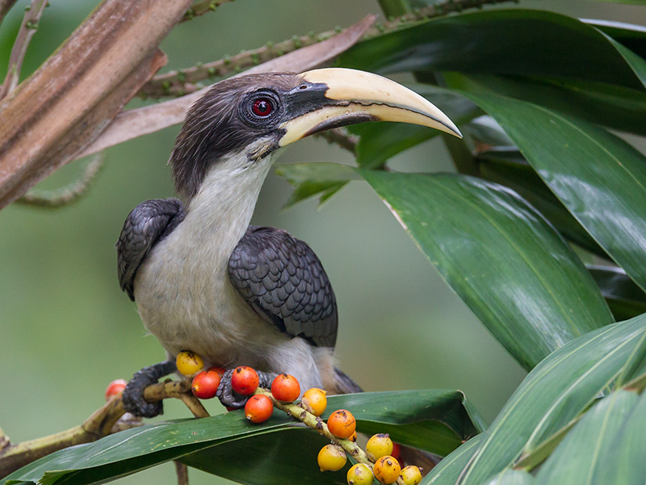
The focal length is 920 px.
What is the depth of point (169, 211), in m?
0.506
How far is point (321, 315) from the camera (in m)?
0.524
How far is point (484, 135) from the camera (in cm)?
72.0
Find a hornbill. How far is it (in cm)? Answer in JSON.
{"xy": [235, 257], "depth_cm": 48.2}
